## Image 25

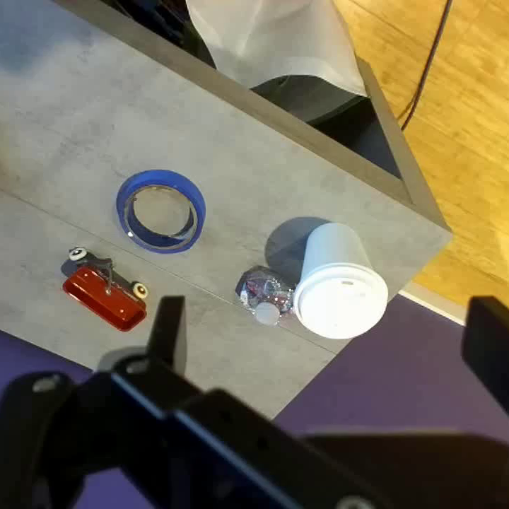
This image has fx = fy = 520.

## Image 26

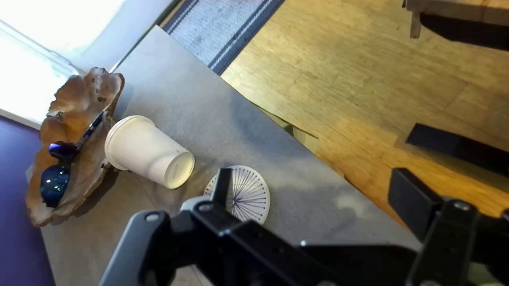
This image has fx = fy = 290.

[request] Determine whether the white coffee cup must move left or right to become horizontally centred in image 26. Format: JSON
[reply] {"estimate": "right"}
